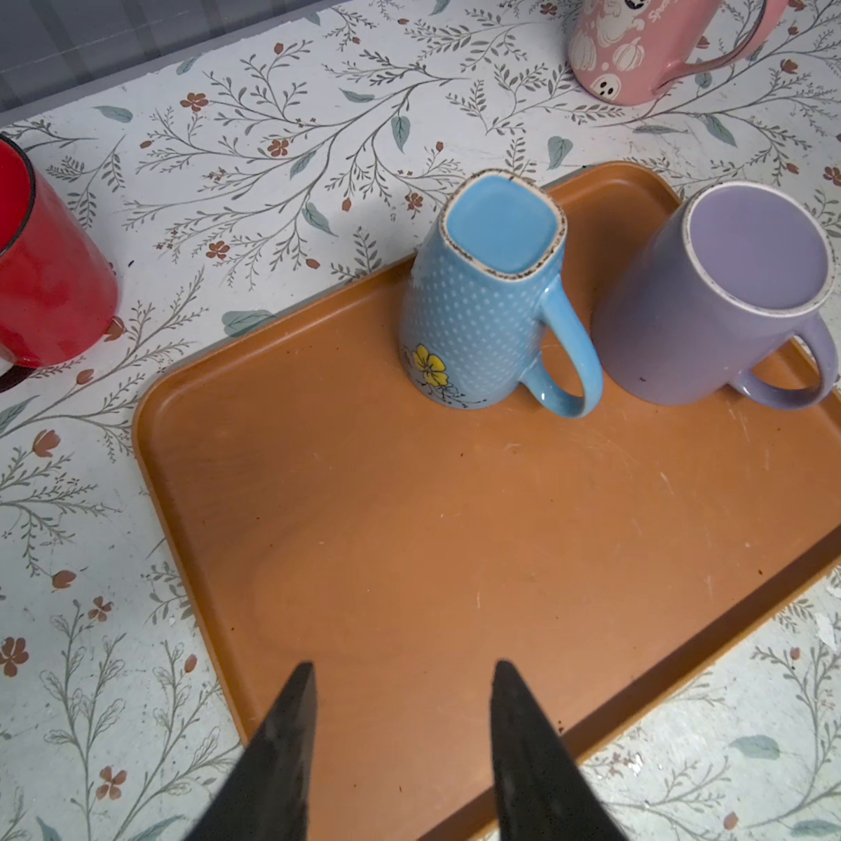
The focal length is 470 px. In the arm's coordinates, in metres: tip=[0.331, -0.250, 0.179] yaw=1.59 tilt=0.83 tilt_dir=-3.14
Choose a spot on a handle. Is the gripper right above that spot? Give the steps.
Handle: pixel (558, 317)
Where the gripper would land: (393, 642)
Error right in the image ≈ 0.073 m
Error up in the image ≈ 0.129 m
Image right, in the arm's axes = (cos(yaw), sin(yaw)) = (cos(1.59), sin(1.59)) = (-0.019, 1.000)
Image up, in the arm's axes = (-sin(yaw), cos(yaw)) = (-1.000, -0.019)
Move = error right × image right + error up × image up = 0.073 × (-0.019, 1.000) + 0.129 × (-1.000, -0.019) = (-0.130, 0.071) m
New position = tip + move = (0.331, -0.250) + (-0.130, 0.071) = (0.201, -0.179) m
Distance to move = √((-0.130)² + 0.071²) = 0.148 m
Lined up (within 0.02 m)? 0.148 ≥ 0.02, so no
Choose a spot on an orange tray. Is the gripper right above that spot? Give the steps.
Orange tray: pixel (399, 538)
Where the gripper would land: (393, 642)
Error right in the image ≈ 0.004 m
Error up in the image ≈ 0.049 m
Image right, in the arm's axes = (cos(yaw), sin(yaw)) = (cos(1.59), sin(1.59)) = (-0.019, 1.000)
Image up, in the arm's axes = (-sin(yaw), cos(yaw)) = (-1.000, -0.019)
Move = error right × image right + error up × image up = 0.004 × (-0.019, 1.000) + 0.049 × (-1.000, -0.019) = (-0.049, 0.003) m
New position = tip + move = (0.331, -0.250) + (-0.049, 0.003) = (0.282, -0.247) m
Distance to move = √((-0.049)² + 0.003²) = 0.049 m
Lined up (within 0.02 m)? 0.049 ≥ 0.02, so no
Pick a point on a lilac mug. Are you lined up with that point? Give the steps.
Lilac mug: pixel (726, 287)
Where the gripper would land: (393, 642)
Error right in the image ≈ 0.152 m
Error up in the image ≈ 0.142 m
Image right, in the arm's axes = (cos(yaw), sin(yaw)) = (cos(1.59), sin(1.59)) = (-0.019, 1.000)
Image up, in the arm's axes = (-sin(yaw), cos(yaw)) = (-1.000, -0.019)
Move = error right × image right + error up × image up = 0.152 × (-0.019, 1.000) + 0.142 × (-1.000, -0.019) = (-0.145, 0.149) m
New position = tip + move = (0.331, -0.250) + (-0.145, 0.149) = (0.186, -0.101) m
Distance to move = √((-0.145)² + 0.149²) = 0.208 m
Lined up (within 0.02 m)? 0.208 ≥ 0.02, so no
